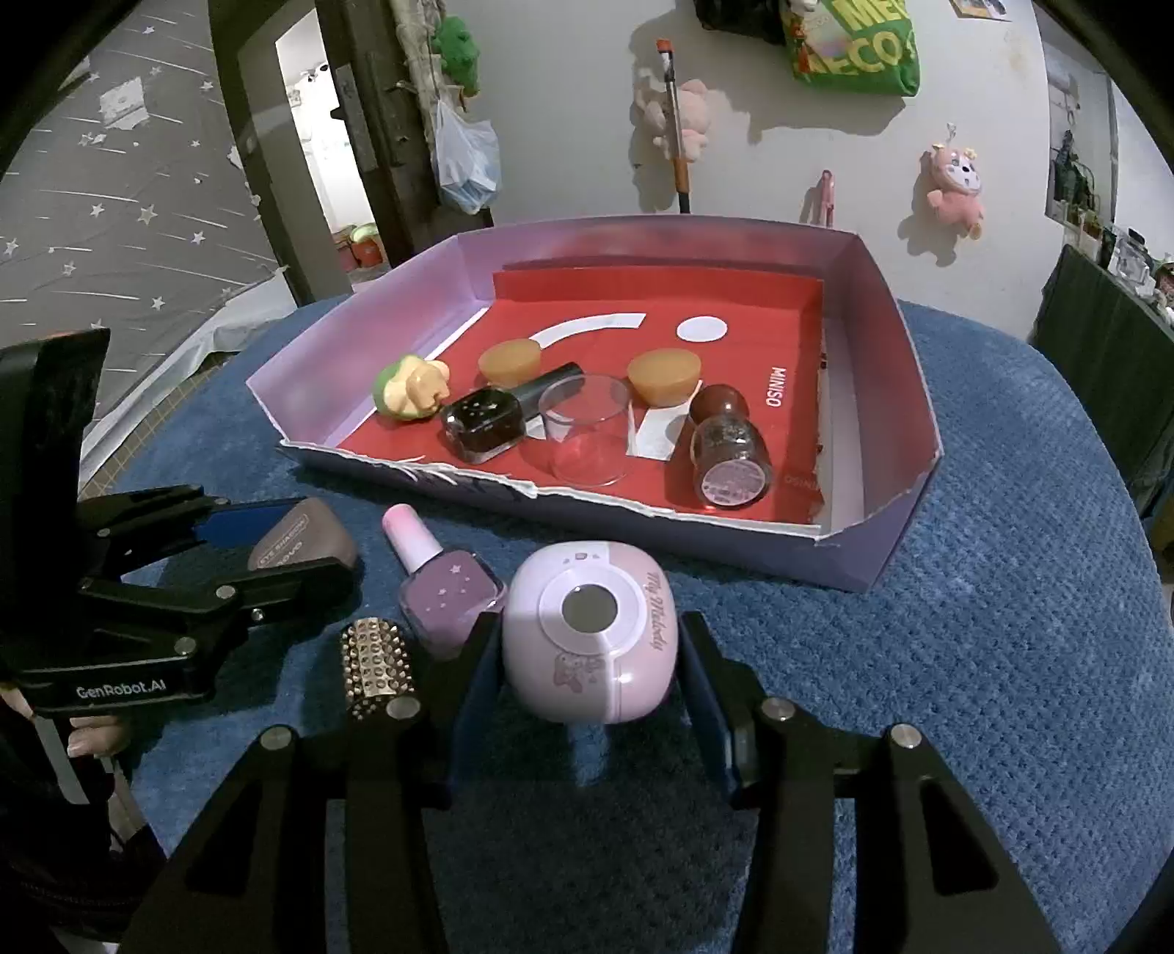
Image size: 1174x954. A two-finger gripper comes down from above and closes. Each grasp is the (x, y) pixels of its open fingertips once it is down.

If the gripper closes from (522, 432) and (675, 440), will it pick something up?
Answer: Yes

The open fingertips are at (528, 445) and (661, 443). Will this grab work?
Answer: Yes

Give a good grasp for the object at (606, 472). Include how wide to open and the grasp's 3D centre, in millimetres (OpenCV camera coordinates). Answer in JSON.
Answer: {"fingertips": [[528, 456], [659, 431]], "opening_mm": 60, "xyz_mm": [2, -30, 199]}

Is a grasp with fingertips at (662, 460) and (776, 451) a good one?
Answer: Yes

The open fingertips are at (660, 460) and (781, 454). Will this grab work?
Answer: Yes

